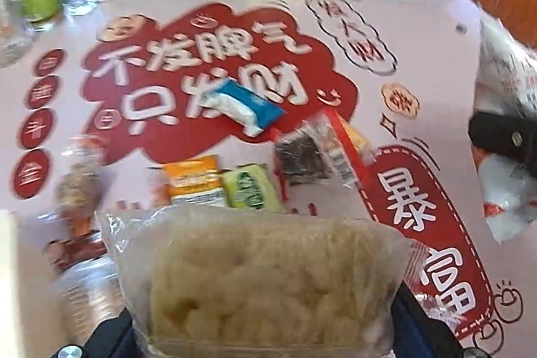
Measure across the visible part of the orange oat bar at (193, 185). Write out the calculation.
Physical span ~ 4.7 cm
Opposite edges: (167, 191), (220, 180)
Span in pixels = sqrt((220 - 167)**2 + (191 - 180)**2) = 54 px
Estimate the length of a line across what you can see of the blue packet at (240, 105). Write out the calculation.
Physical span ~ 3.6 cm
Opposite edges: (232, 119), (251, 90)
Span in pixels = sqrt((251 - 232)**2 + (119 - 90)**2) = 35 px
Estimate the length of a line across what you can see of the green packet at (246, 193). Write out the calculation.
Physical span ~ 4.2 cm
Opposite edges: (227, 199), (274, 185)
Span in pixels = sqrt((274 - 227)**2 + (199 - 185)**2) = 49 px
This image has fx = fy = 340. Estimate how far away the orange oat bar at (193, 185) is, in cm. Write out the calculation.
Depth = focal length * physical span / span in pixels = 340 * 4.7 / 54 = 29.6 cm
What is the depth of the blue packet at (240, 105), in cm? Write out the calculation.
Depth = focal length * physical span / span in pixels = 340 * 3.6 / 35 = 35.0 cm
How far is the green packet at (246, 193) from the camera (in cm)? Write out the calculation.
Depth = focal length * physical span / span in pixels = 340 * 4.2 / 49 = 29.1 cm
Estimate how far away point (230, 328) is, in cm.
8.9
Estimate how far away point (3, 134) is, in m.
0.332
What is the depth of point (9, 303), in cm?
23.7
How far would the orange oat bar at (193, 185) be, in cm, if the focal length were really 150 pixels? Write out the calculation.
Depth = focal length * physical span / span in pixels = 150 * 4.7 / 54 = 13.1 cm
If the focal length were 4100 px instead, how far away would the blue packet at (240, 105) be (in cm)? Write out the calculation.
Depth = focal length * physical span / span in pixels = 4100 * 3.6 / 35 = 421.7 cm
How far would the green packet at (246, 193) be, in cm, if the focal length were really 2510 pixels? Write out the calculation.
Depth = focal length * physical span / span in pixels = 2510 * 4.2 / 49 = 215.1 cm
